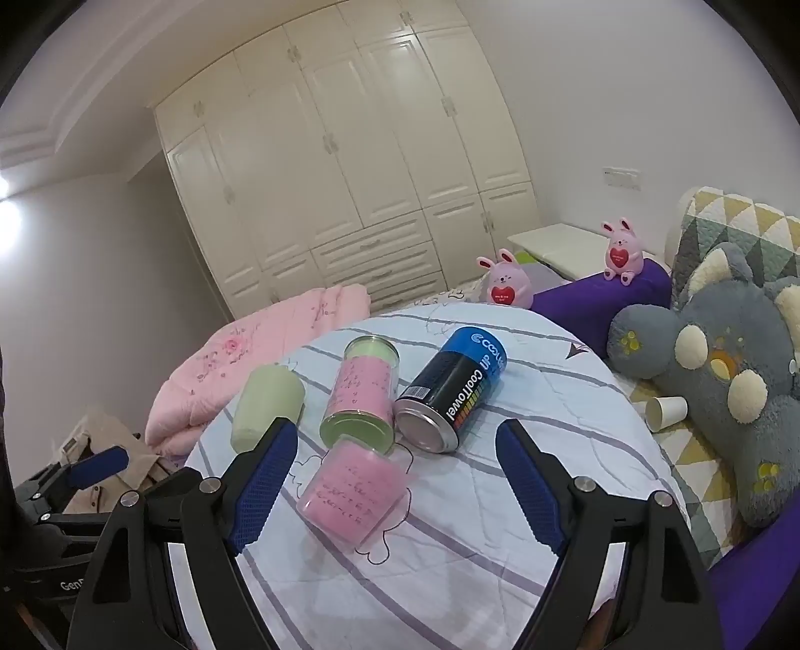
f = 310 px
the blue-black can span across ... 5.6 centimeters
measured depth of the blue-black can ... 22.9 centimeters
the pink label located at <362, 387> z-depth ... 27.6 centimeters
